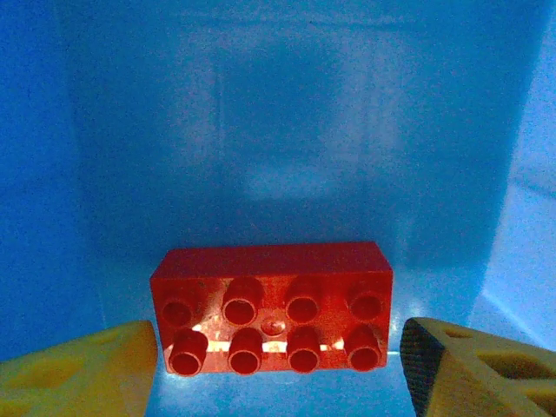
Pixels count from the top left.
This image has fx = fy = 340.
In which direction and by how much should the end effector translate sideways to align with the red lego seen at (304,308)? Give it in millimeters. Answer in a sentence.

Centering the tool tip on the red lego calls for a sideways translation of 7 millimetres right.

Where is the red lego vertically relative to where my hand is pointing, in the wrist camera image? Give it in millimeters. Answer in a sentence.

Seen from the wrist camera, the red lego sits off the gripper axis vertically, at 7 millimetres up.

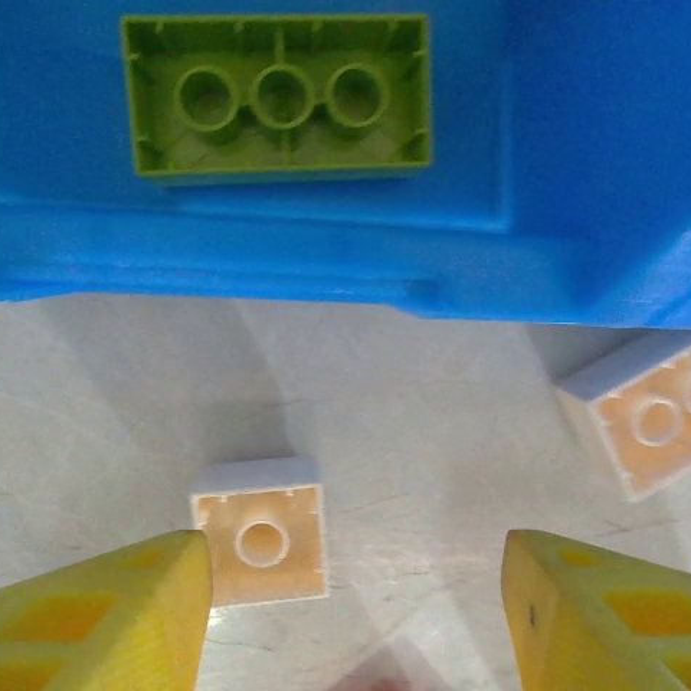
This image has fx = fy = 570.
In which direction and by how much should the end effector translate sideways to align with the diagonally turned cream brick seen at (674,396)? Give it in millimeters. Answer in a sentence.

Centering the tool tip on the diagonally turned cream brick seen at (674,396) calls for a sideways translation of 85 millimetres right.

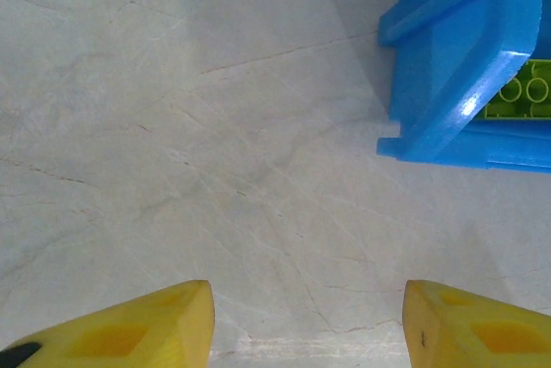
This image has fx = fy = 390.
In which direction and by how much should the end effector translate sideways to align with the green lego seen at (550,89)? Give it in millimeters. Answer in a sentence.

Centering the tool tip on the green lego seen at (550,89) calls for a sideways translation of 130 millimetres right.

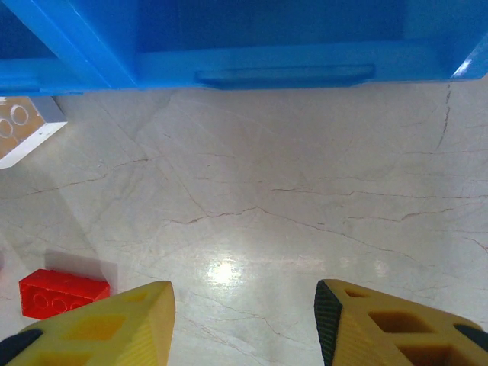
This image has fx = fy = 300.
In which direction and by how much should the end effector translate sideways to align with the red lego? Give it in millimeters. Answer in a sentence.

Centering the tool tip on the red lego calls for a sideways translation of 146 millimetres left.

